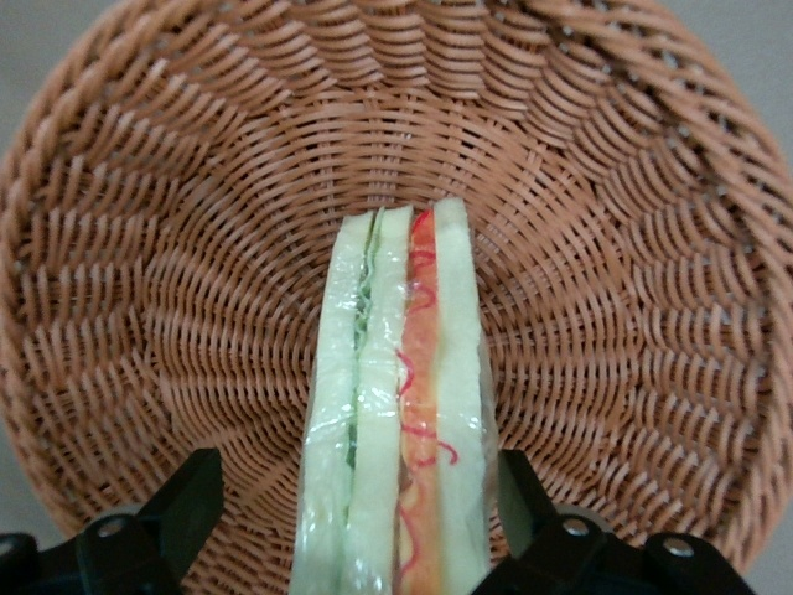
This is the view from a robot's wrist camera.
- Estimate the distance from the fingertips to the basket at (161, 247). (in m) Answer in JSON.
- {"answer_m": 0.129}
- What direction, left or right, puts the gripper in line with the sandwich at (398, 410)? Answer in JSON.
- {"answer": "right"}
